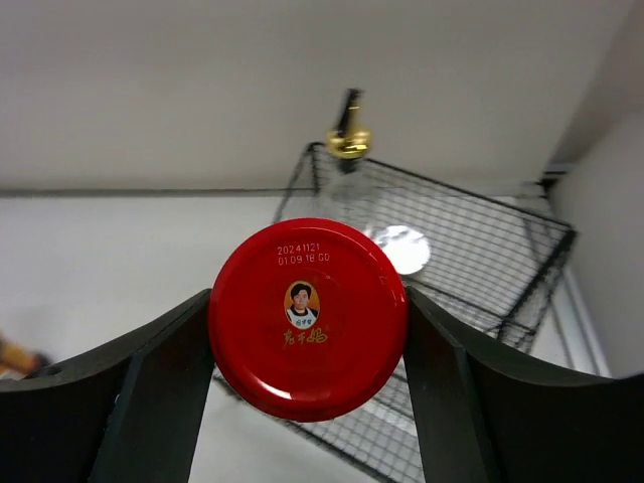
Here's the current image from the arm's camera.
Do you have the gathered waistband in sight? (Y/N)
N.
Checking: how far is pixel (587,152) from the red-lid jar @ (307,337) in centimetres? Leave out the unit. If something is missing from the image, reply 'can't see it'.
69.1
